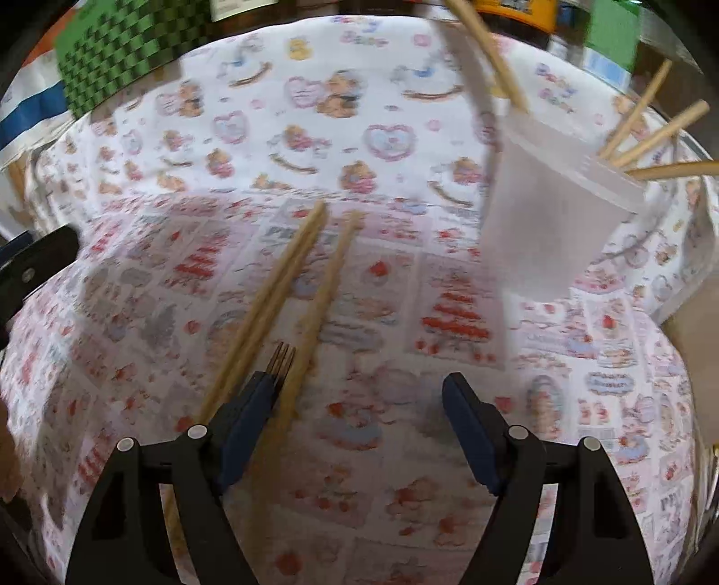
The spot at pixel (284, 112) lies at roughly 16.5 centimetres from the camera.
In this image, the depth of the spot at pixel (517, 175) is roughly 11.1 centimetres.
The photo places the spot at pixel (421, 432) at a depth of 11.2 centimetres.
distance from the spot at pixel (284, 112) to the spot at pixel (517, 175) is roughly 16.6 centimetres
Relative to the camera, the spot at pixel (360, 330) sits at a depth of 14.4 centimetres.
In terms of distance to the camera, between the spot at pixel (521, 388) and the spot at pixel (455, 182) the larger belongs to the spot at pixel (455, 182).
